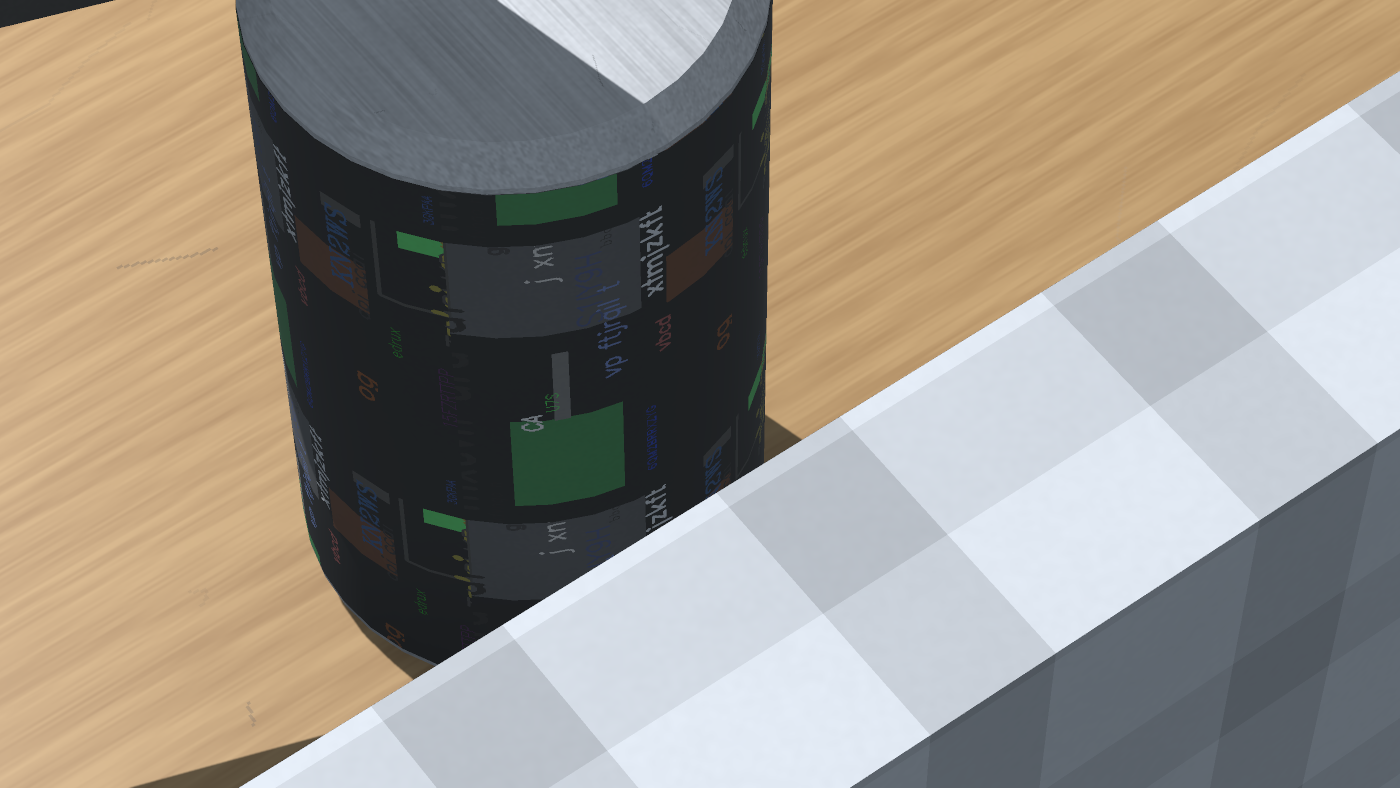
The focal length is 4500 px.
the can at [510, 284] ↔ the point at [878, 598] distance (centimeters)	29.8
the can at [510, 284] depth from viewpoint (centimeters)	55.0
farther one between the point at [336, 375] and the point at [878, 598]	point at [336, 375]
